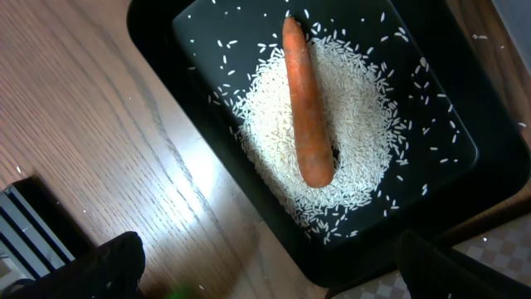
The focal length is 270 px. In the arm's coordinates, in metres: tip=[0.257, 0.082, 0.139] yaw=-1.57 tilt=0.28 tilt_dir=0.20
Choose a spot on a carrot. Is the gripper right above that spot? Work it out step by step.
Carrot: at (312, 141)
Spot straight below the gripper: (275, 157)
Gap right in the picture ≈ 0.029 m
Gap up in the picture ≈ 0.019 m
Picture right, in the arm's axes = (cos(yaw), sin(yaw)) = (cos(-1.57), sin(-1.57)) = (0.001, -1.000)
Picture up, in the arm's axes = (-sin(yaw), cos(yaw)) = (1.000, 0.001)
Move = gap right · picture right + gap up · picture up = 0.029 · (0.001, -1.000) + 0.019 · (1.000, 0.001) = (0.019, -0.029) m
Target = tip + move = (0.257, 0.082) + (0.019, -0.029) = (0.276, 0.053) m
Length of the move = √(0.019² + (-0.029)²) = 0.035 m
Lined up (within 0.02 m)? 0.035 ≥ 0.02, so no
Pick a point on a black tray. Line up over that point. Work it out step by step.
Black tray: at (491, 153)
Spot straight below the gripper: (275, 157)
Gap right in the picture ≈ 0.173 m
Gap up in the picture ≈ 0.010 m
Picture right, in the arm's axes = (cos(yaw), sin(yaw)) = (cos(-1.57), sin(-1.57)) = (0.001, -1.000)
Picture up, in the arm's axes = (-sin(yaw), cos(yaw)) = (1.000, 0.001)
Move = gap right · picture right + gap up · picture up = 0.173 · (0.001, -1.000) + 0.010 · (1.000, 0.001) = (0.010, -0.173) m
Target = tip + move = (0.257, 0.082) + (0.010, -0.173) = (0.267, -0.091) m
Length of the move = √(0.010² + (-0.173)²) = 0.173 m
Lined up to begin with (within 0.02 m)? 0.173 ≥ 0.02, so no
